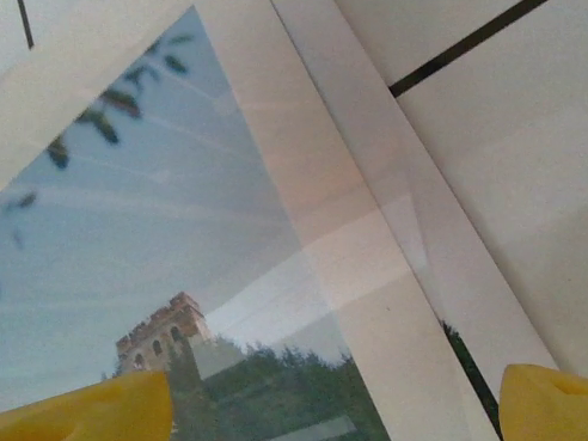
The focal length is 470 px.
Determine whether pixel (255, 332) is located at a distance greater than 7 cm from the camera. Yes
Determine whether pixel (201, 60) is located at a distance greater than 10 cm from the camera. Yes
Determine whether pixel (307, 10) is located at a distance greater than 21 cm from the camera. No
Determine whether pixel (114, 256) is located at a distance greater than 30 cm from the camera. No
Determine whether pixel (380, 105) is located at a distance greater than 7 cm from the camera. Yes
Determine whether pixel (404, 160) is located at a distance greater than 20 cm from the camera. No
